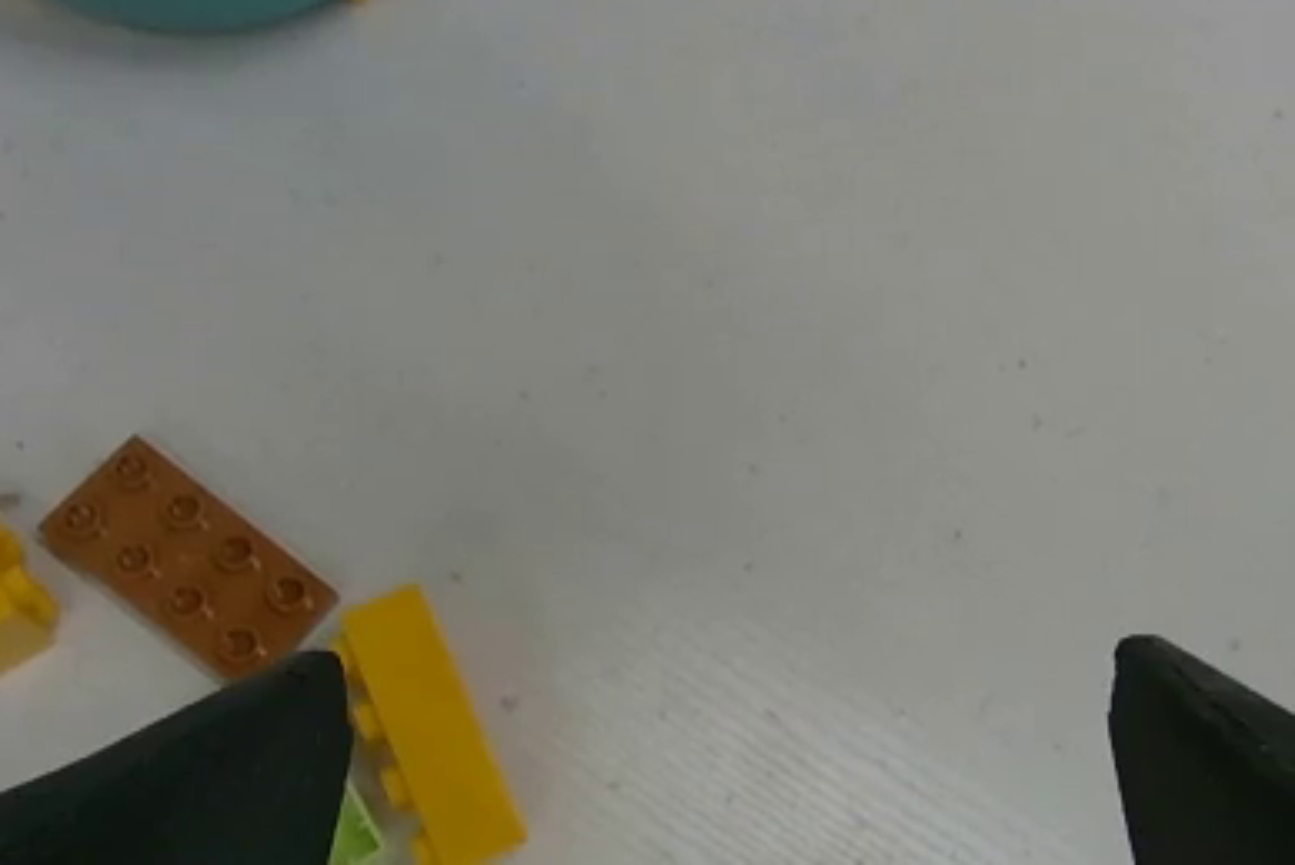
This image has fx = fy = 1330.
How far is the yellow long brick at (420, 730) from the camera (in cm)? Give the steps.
Actual span ≈ 6.3 cm
Edge pixels: (366, 602), (477, 863)
Apparent span = √((477 − 366)² + (863 − 602)²) = 284 px
Distance from the camera = focal length × actual span / apparent span = 1330 × 6.3 / 284 = 29.5 cm
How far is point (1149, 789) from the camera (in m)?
0.133
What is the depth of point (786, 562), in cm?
35.5
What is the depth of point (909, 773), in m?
0.344
